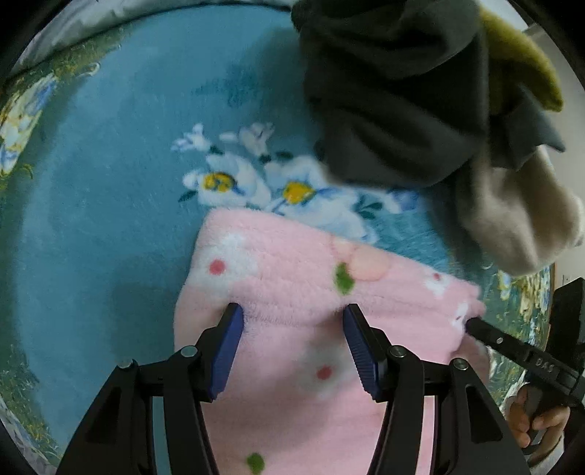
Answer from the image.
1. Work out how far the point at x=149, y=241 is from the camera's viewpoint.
about 13.7 cm
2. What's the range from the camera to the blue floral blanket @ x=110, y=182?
about 13.4 cm
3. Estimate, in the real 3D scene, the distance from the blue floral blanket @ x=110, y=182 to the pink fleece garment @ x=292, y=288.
about 16.8 cm
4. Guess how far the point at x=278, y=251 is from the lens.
about 13.6 cm
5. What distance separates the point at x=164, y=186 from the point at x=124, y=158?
about 5.3 cm
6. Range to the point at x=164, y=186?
about 14.4 cm
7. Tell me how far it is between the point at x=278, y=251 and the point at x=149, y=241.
about 9.3 cm
